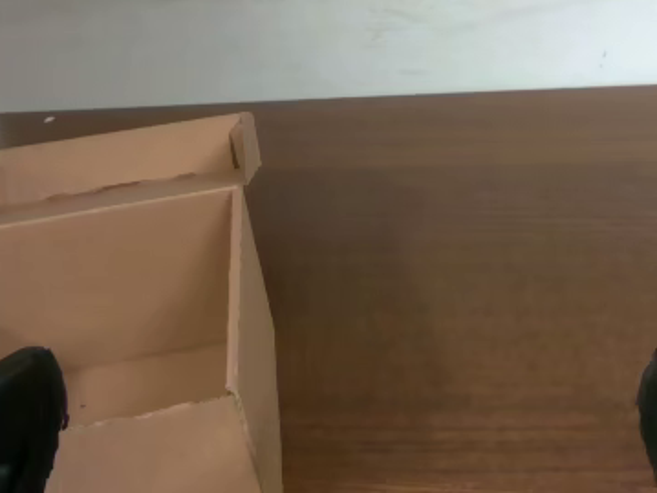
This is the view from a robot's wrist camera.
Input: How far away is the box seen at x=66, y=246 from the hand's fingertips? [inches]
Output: 9.9 inches
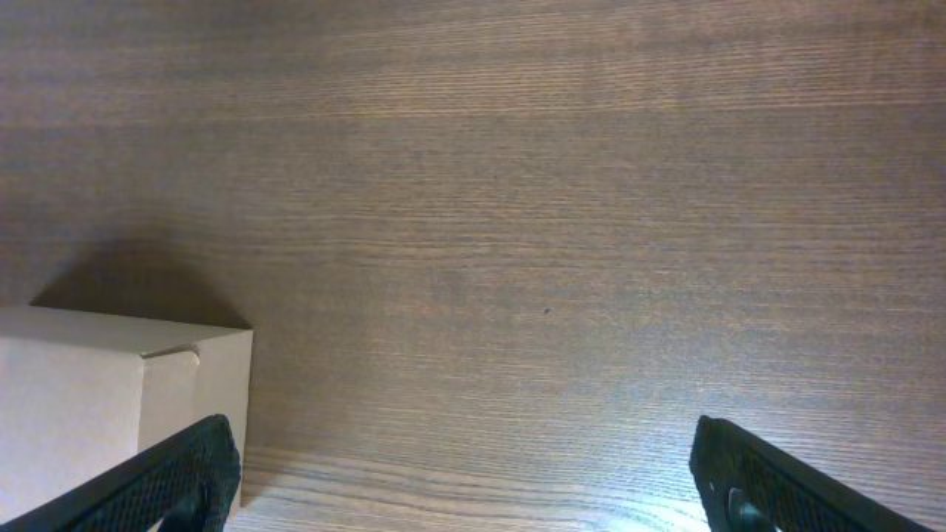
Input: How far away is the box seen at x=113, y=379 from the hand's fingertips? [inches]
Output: 9.4 inches
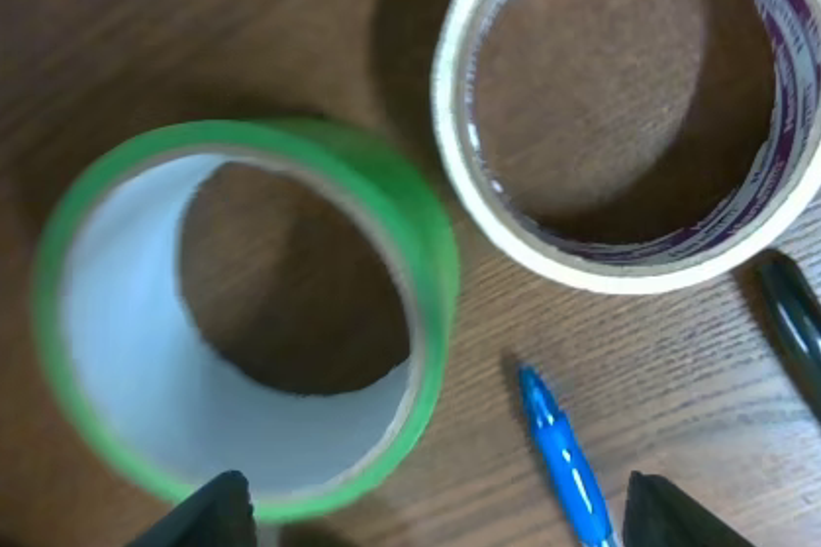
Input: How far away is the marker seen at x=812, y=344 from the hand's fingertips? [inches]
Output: 4.8 inches
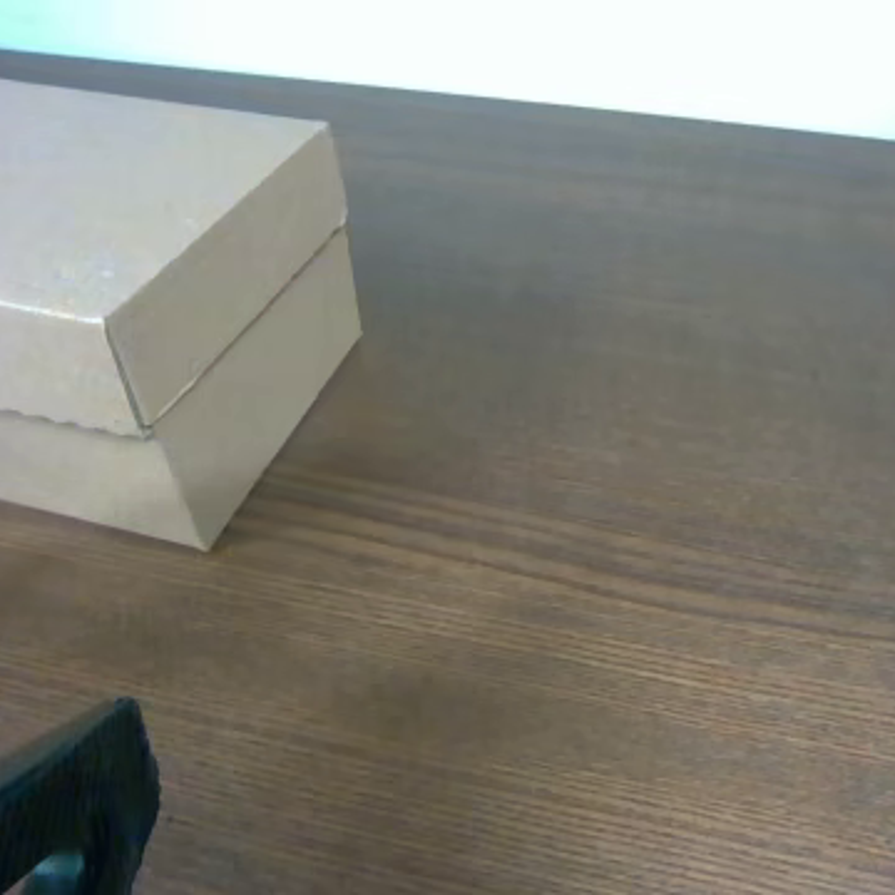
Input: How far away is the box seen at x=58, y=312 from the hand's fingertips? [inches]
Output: 7.5 inches
